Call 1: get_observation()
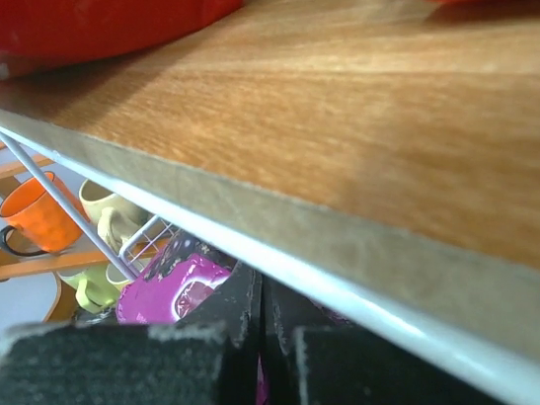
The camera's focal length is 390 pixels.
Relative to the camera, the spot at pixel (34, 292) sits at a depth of 72.1 cm.
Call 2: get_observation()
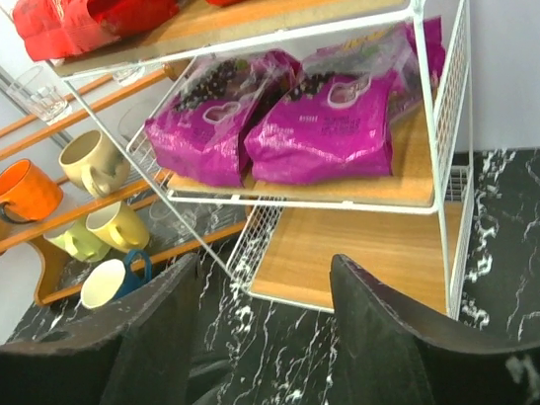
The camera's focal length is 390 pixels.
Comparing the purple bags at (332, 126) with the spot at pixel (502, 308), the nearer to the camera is the purple bags at (332, 126).
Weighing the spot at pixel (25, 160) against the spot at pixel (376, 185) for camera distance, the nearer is the spot at pixel (376, 185).
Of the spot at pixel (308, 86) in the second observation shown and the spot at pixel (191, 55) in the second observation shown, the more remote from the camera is the spot at pixel (308, 86) in the second observation shown.
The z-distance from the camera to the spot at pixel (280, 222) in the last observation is 66.2 cm.
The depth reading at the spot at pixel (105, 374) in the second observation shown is 6.3 cm.
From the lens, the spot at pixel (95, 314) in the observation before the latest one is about 65.4 cm away.
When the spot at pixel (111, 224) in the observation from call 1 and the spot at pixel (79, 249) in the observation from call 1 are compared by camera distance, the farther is the spot at pixel (79, 249) in the observation from call 1.
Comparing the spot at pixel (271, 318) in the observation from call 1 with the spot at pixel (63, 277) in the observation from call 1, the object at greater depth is the spot at pixel (63, 277) in the observation from call 1.
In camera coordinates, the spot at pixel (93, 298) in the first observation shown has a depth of 54.7 cm.
